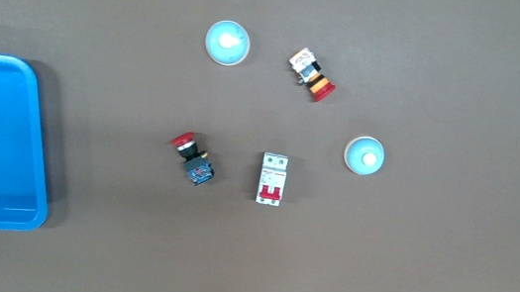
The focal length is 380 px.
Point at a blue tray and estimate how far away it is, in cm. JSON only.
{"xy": [11, 172], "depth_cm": 60.1}
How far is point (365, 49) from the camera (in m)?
0.590
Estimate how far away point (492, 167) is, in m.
0.650
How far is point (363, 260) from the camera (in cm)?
67.8
